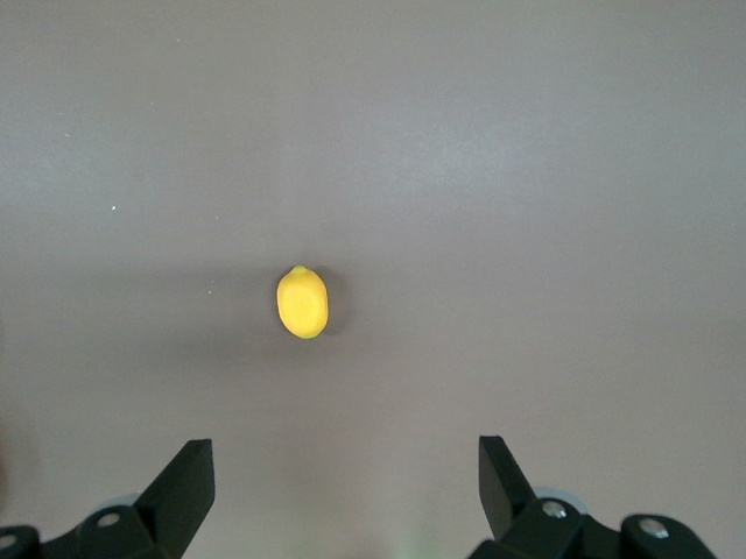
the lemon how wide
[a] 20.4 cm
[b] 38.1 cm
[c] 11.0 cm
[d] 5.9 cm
[d]
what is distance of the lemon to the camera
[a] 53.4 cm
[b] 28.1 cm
[a]
